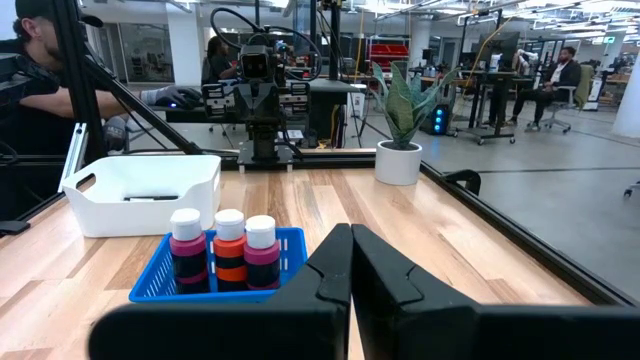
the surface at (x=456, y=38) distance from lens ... 4.12 m.
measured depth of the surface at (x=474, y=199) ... 0.59 m.
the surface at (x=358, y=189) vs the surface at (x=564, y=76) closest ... The surface at (x=358, y=189).
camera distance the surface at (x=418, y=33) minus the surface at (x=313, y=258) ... 3.99 m.
